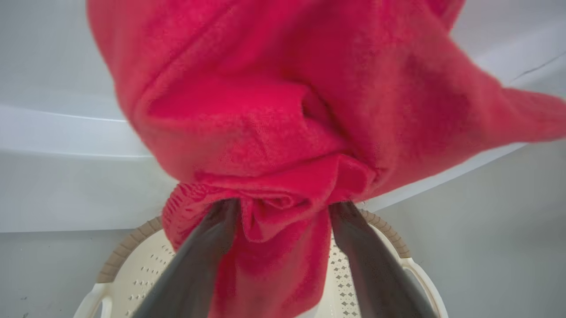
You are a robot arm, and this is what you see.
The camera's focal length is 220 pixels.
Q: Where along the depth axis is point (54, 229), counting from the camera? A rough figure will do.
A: 26 centimeters
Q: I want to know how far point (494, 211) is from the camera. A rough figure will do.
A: 57 centimeters
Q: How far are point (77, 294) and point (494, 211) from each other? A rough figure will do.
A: 89 centimeters
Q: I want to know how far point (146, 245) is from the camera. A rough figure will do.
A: 21 centimeters
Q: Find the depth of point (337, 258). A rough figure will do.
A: 29 centimeters
